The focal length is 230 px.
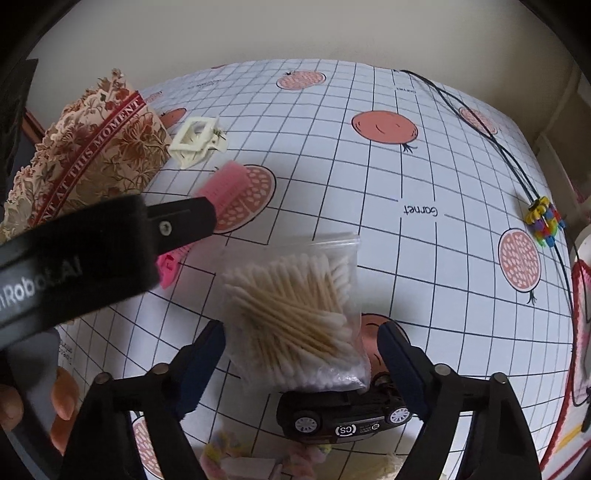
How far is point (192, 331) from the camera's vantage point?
5.26 inches

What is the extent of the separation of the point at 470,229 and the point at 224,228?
0.613 feet

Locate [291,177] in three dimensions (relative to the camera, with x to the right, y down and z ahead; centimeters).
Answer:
(-0.2, -5.8, 16.7)

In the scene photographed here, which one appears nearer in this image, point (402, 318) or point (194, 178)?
point (402, 318)

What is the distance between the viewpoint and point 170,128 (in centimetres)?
23.4

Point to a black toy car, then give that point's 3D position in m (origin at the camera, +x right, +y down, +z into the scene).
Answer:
[344, 415], at (0.024, 0.079, 0.087)

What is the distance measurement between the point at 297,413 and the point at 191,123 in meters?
0.262

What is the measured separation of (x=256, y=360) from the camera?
10.5 cm

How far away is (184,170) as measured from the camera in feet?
0.649

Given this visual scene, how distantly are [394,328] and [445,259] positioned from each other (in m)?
0.075

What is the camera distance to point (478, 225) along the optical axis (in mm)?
133

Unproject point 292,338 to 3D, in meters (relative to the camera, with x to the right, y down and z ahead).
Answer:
(-0.001, 0.042, 0.105)

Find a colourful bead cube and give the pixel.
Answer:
(545, 222)

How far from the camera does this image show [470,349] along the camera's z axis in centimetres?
10.4

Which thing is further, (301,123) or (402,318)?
(301,123)

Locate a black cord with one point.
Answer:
[480, 122]

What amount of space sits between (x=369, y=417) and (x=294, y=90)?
12.29 inches

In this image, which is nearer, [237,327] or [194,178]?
[237,327]

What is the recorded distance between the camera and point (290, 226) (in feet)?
0.493

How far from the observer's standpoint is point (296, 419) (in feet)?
0.289
